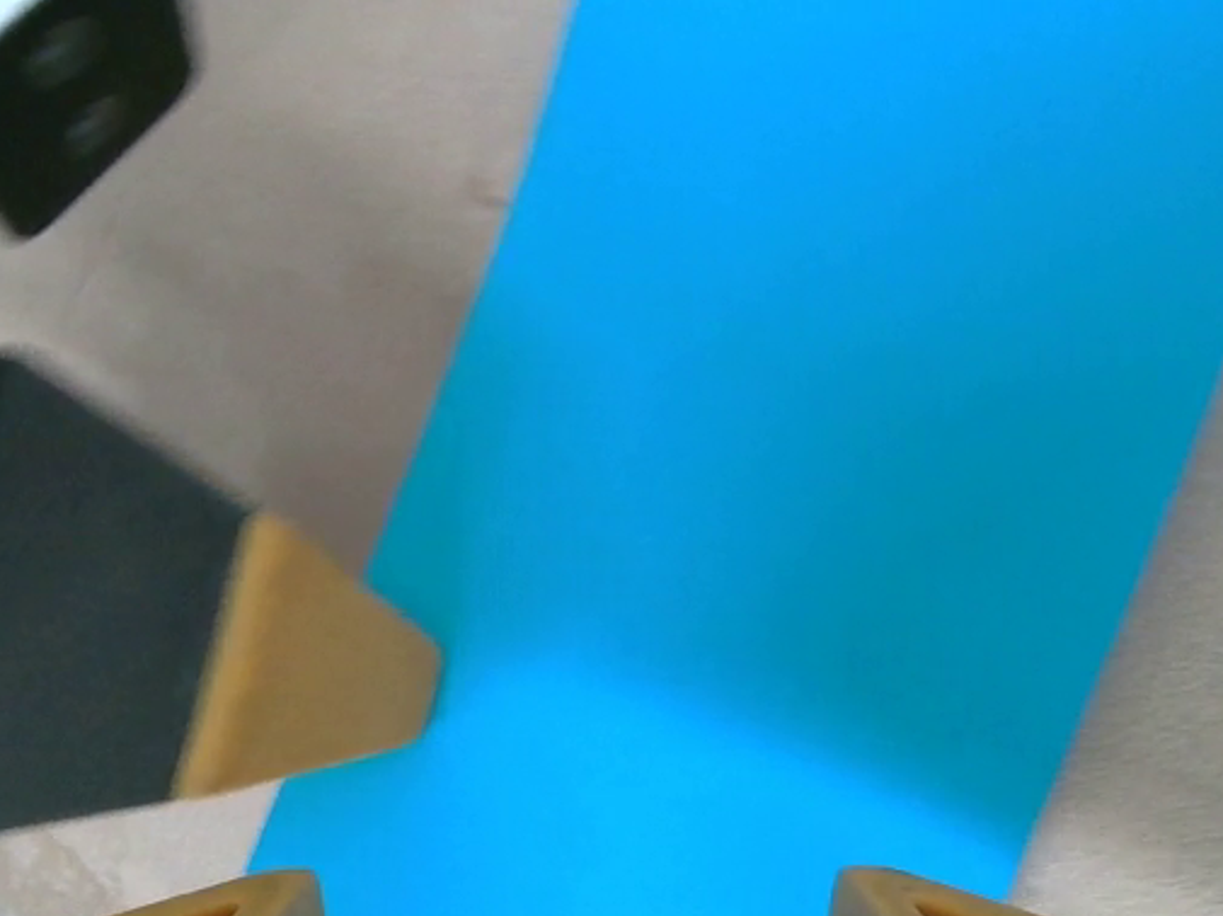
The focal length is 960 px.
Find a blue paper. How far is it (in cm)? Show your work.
Position in the image: (853, 325)
Edge pixels: (442, 401), (1103, 652)
Apparent size = √((1103 − 442)² + (652 − 401)²) = 707 px
Real size ≈ 10.5 cm
Distance from the camera = focal length × real size ÷ apparent size = 960 × 10.5 ÷ 707 = 14.3 cm
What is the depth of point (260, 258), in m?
0.191
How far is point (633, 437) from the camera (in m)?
0.148
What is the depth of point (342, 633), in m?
0.125
